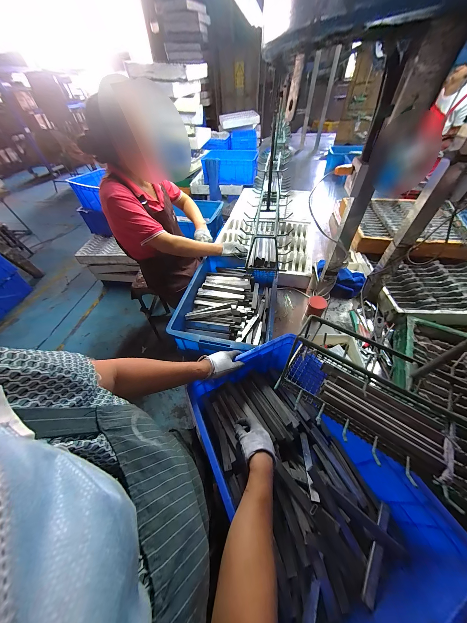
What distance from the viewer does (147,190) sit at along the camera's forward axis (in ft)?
2.886

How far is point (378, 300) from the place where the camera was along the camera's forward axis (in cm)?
88.9

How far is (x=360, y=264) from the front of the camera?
1061mm

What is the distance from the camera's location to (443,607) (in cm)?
30.0

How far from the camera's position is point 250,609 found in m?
0.254

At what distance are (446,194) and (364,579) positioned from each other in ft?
3.118

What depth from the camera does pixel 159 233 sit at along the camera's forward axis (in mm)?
809

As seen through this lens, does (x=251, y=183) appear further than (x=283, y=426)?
Yes

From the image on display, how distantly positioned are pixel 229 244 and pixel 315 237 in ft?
2.126

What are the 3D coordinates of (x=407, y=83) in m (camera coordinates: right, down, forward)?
(0.129, -0.168, 0.150)

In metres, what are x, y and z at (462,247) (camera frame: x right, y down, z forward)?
(1.080, -0.303, 0.960)

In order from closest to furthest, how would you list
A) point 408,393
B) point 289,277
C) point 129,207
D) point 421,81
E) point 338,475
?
1. point 421,81
2. point 408,393
3. point 338,475
4. point 129,207
5. point 289,277

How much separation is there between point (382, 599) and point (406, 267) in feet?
3.652

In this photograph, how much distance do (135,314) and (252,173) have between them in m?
1.729

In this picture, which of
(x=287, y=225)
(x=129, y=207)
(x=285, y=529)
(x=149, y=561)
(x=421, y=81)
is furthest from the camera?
(x=287, y=225)

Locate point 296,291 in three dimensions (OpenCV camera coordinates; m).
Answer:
(0.318, -0.100, 1.027)

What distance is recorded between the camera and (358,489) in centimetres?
50.1

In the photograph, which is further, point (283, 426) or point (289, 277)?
point (289, 277)

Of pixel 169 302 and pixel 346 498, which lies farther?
pixel 169 302

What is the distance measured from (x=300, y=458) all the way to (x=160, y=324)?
1.190 m

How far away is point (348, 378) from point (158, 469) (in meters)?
0.354

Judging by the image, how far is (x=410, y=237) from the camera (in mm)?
700

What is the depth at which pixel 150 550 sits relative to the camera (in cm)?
18.4
